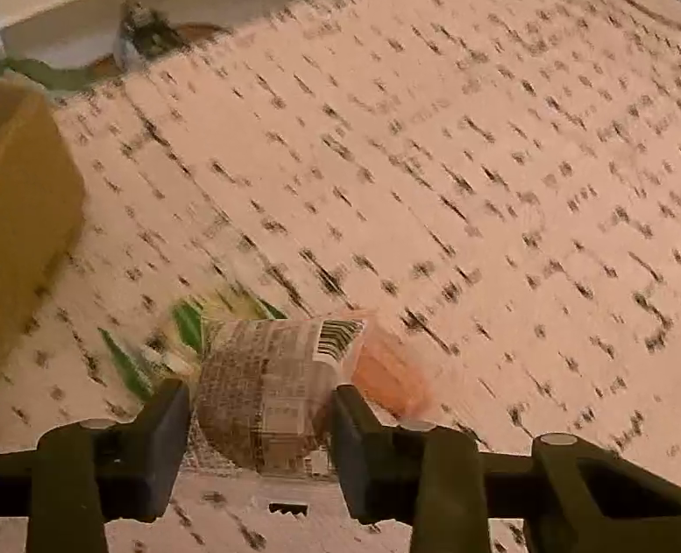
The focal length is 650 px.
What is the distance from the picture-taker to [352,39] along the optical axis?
1.404ft

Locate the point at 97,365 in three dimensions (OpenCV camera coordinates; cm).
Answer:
(-10.8, 4.1, 27.9)

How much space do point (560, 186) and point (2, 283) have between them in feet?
0.943

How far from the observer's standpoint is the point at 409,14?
1.458 feet

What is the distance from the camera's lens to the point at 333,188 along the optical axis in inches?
13.63

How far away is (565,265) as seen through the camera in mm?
318

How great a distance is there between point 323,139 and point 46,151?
0.542 ft

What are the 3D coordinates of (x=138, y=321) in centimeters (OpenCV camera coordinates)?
(-9.3, 2.1, 29.5)

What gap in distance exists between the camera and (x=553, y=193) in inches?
13.62

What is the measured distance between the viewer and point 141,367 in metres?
0.273

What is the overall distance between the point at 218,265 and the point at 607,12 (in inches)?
14.44

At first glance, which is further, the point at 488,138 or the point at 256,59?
the point at 256,59

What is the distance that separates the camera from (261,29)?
16.78 inches

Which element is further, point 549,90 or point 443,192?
point 549,90

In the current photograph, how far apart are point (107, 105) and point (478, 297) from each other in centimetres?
24.8

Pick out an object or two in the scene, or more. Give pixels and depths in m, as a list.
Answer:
- brown wrapped cake (267,395): 0.130 m

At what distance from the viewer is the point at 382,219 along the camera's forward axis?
33.4 cm

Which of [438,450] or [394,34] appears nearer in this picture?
[438,450]
